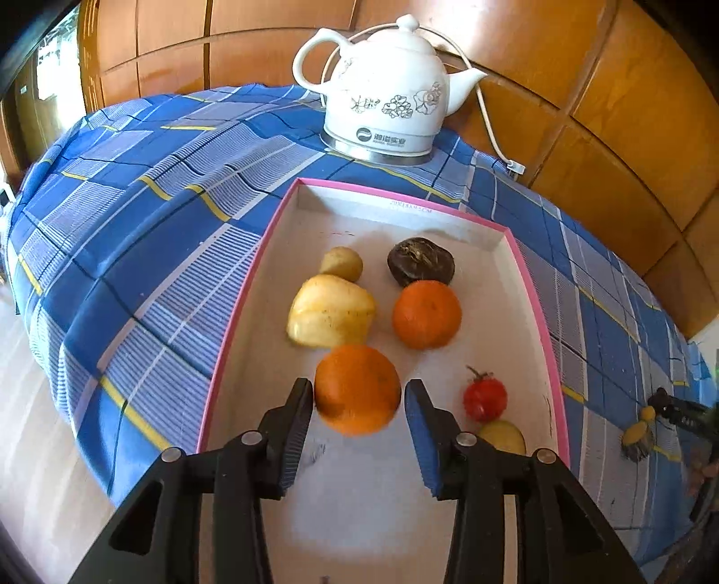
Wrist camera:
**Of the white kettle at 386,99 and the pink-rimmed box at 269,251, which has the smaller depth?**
pink-rimmed box

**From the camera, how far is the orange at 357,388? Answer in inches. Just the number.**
3.9

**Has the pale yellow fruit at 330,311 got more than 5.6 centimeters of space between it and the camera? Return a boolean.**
true

